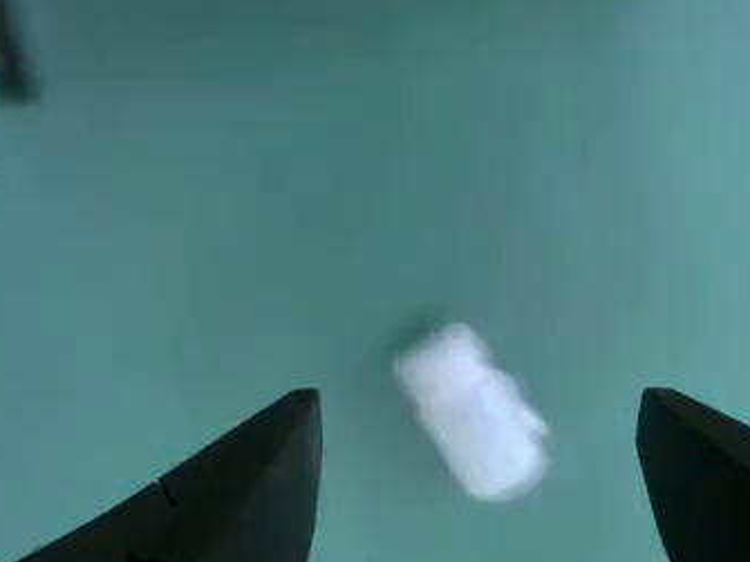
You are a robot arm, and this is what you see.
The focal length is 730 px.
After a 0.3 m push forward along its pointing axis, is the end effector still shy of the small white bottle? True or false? False
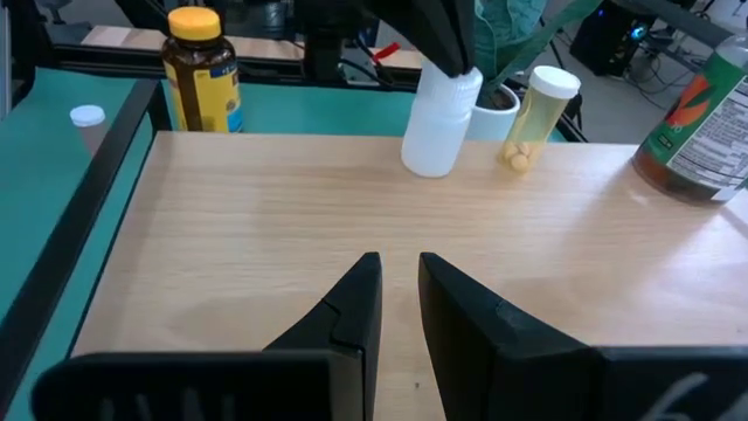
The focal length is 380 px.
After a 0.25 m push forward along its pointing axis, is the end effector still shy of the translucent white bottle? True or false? False
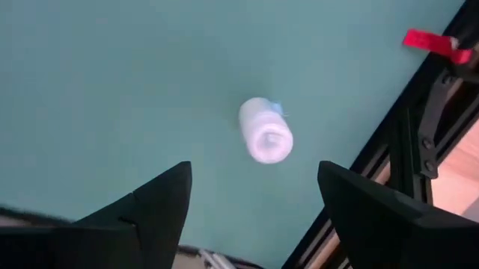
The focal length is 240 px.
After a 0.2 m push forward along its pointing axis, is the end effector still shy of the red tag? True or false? False
